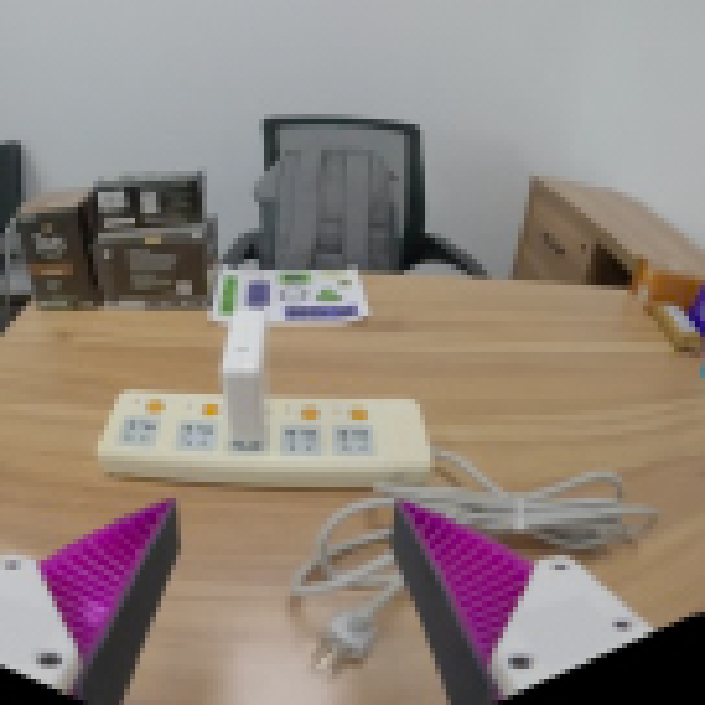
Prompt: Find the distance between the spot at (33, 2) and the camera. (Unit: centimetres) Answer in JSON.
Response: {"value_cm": 93.9}

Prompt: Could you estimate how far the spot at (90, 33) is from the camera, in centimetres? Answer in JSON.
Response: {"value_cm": 109.5}

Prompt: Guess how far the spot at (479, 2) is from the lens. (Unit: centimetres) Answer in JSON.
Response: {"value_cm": 122.1}

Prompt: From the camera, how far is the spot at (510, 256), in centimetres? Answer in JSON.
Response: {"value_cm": 187.9}

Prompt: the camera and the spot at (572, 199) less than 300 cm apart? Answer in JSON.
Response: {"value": true}

